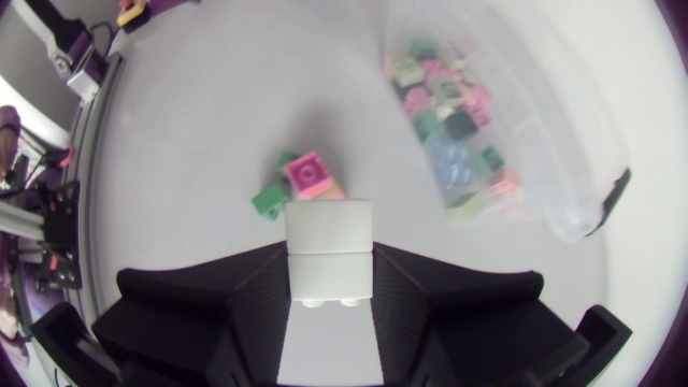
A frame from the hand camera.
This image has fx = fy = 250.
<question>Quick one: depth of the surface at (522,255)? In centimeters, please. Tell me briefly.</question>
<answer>The surface at (522,255) appears at a camera distance of 24.3 cm.</answer>
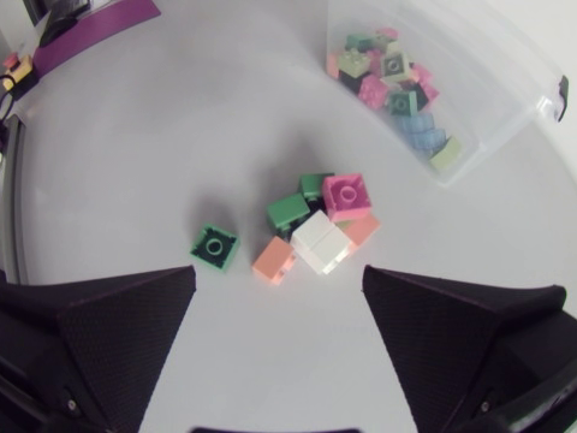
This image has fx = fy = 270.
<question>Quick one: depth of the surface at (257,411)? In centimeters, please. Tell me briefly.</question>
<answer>The surface at (257,411) appears at a camera distance of 18.5 cm.</answer>
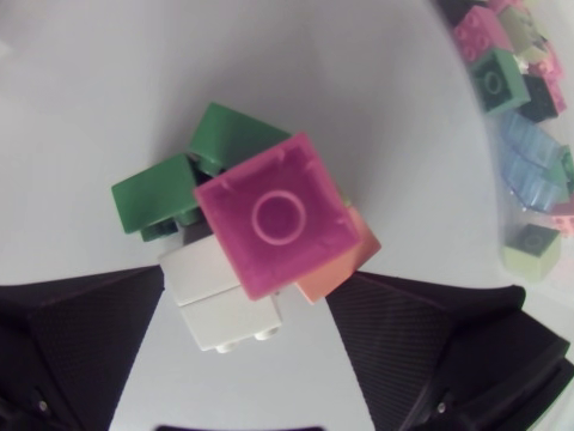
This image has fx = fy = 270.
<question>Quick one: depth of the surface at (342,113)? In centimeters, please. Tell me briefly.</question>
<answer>The surface at (342,113) appears at a camera distance of 12.2 cm.</answer>
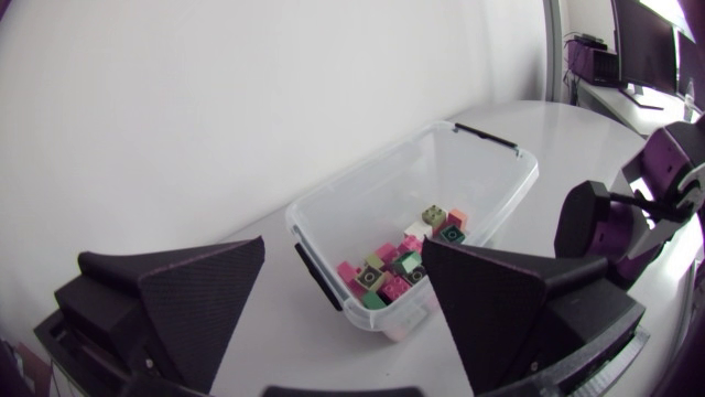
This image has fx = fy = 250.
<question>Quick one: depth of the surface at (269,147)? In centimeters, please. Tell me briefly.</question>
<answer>The surface at (269,147) appears at a camera distance of 55.1 cm.</answer>
